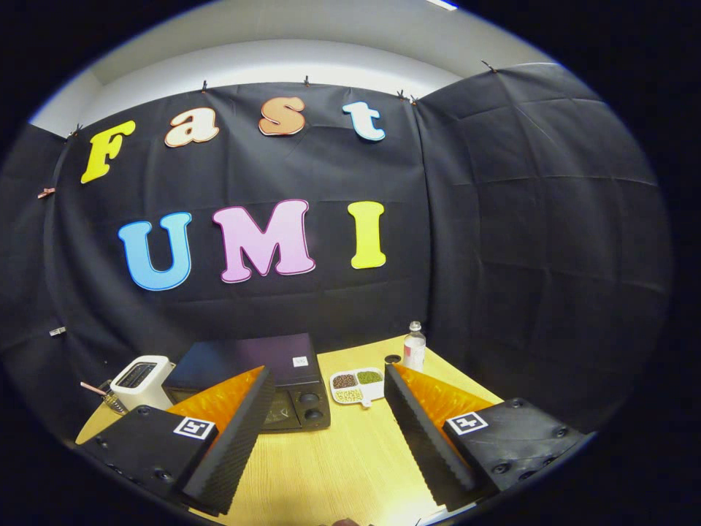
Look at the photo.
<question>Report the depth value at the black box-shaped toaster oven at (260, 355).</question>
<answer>459 mm.</answer>
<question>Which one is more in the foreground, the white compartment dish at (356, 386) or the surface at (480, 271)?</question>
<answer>The white compartment dish at (356, 386).</answer>
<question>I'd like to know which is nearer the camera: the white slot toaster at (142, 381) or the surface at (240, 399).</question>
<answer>The surface at (240, 399).</answer>
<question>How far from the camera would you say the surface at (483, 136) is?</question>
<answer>798 mm.</answer>
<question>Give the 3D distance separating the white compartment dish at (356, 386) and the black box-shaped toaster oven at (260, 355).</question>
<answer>281 mm.</answer>
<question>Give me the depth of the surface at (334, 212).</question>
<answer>942 mm.</answer>
